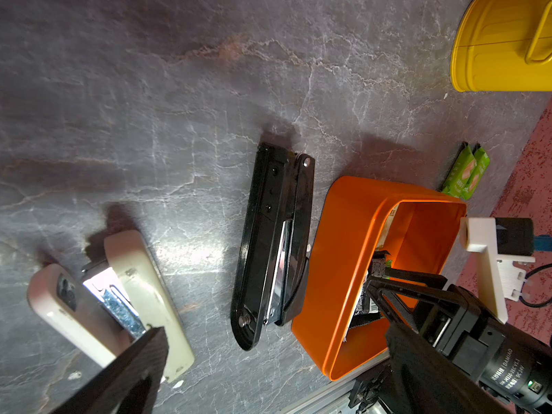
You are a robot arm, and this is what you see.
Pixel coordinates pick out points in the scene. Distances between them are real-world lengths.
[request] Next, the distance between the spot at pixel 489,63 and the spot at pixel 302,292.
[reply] About 28.3 centimeters, straight-line.
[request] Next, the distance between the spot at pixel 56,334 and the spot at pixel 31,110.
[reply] About 11.5 centimeters, straight-line.
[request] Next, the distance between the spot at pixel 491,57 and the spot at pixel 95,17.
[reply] About 32.4 centimeters, straight-line.
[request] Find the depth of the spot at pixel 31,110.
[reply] Somewhere near 10.0 centimeters.
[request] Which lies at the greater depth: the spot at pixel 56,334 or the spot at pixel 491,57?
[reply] The spot at pixel 491,57 is deeper.
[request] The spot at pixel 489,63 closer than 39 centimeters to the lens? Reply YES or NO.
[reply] YES
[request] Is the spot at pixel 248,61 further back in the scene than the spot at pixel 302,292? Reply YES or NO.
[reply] NO
